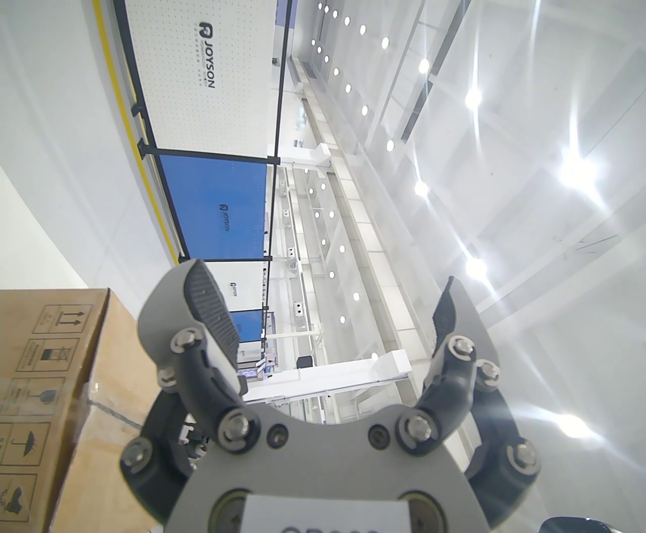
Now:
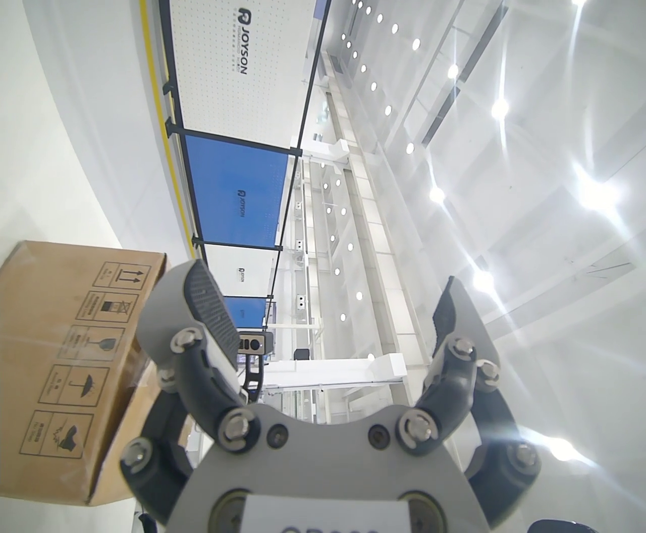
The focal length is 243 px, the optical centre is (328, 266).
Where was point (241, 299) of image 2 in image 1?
[236, 313]
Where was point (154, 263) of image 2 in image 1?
[96, 301]
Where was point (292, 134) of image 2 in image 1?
[268, 142]
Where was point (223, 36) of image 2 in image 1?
[187, 52]
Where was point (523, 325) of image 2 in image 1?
[519, 308]
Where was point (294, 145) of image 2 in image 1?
[272, 154]
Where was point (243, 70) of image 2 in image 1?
[211, 84]
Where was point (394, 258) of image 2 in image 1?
[386, 255]
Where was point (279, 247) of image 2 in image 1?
[269, 257]
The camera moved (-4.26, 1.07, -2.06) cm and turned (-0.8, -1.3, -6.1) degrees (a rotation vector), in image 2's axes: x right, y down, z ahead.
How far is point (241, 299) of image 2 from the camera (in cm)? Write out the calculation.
Match in image 1: (236, 313)
Lens distortion: small
Corrected for the turn = (236, 313) rotated by (0.8, 1.3, 6.1) degrees = (238, 299)
Shift in x = 238 - 241 = -3 px, too small to triangulate
Depth: about 414.7 cm
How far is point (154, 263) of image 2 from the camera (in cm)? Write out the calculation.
Match in image 1: (96, 301)
Lens distortion: too large to triangulate
Depth: about 27.3 cm
